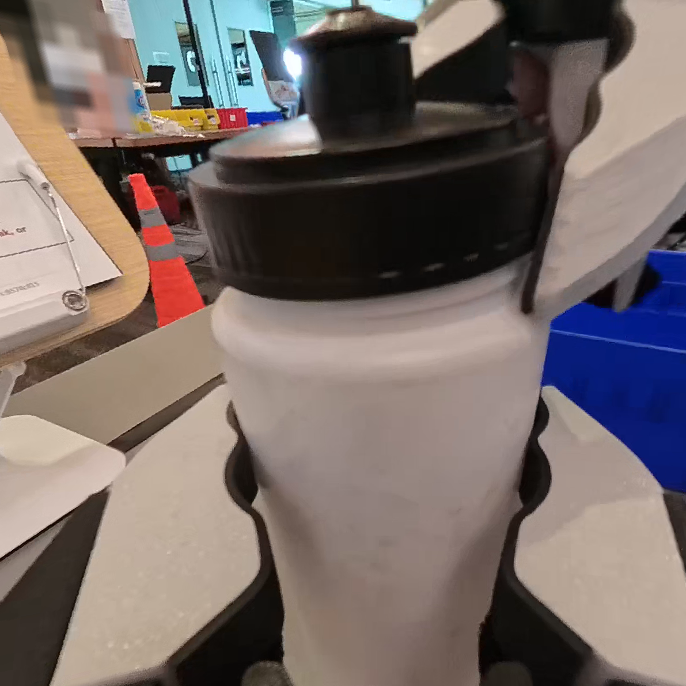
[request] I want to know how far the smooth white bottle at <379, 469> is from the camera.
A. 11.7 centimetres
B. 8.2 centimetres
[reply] B. 8.2 centimetres
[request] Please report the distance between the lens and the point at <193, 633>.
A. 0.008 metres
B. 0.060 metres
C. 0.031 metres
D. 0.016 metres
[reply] B. 0.060 metres
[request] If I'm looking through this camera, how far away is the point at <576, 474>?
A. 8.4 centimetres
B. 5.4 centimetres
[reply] A. 8.4 centimetres
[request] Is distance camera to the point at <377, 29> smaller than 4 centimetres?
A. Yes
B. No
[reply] B. No
